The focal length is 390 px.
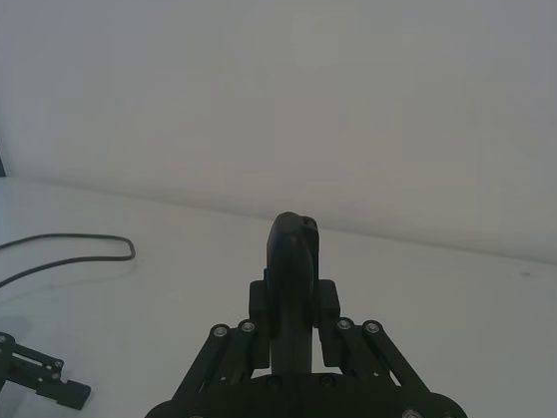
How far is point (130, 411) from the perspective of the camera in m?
0.328

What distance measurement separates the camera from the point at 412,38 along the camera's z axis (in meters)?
0.491

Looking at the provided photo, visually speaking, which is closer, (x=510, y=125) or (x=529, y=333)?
(x=529, y=333)

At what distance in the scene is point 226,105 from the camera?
593 mm

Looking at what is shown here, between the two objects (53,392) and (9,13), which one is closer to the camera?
(53,392)

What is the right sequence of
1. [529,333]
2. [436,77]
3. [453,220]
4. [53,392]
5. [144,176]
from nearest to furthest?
[53,392], [529,333], [436,77], [453,220], [144,176]

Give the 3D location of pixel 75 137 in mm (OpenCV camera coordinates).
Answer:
(-360, -128, 689)

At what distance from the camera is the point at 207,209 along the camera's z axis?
2.149 ft

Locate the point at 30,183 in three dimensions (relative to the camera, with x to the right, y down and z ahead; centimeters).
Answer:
(-45.4, -4.8, 71.0)

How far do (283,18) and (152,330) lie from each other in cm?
42.0

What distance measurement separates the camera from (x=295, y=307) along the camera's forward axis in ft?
0.511

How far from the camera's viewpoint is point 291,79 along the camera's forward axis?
552 millimetres

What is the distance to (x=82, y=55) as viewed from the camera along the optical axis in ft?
2.020

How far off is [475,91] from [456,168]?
106 millimetres

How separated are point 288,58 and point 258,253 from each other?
0.273 m

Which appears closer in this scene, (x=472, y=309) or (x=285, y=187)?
(x=472, y=309)

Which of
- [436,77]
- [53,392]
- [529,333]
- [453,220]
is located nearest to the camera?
[53,392]

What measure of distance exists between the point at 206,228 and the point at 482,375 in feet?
1.314

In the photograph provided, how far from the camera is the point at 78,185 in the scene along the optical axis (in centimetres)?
73.6

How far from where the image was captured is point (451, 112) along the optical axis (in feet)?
1.701

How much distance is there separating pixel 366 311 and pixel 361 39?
1.125 feet

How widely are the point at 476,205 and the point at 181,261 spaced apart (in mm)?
425

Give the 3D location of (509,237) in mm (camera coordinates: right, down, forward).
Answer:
(338, 42, 572)
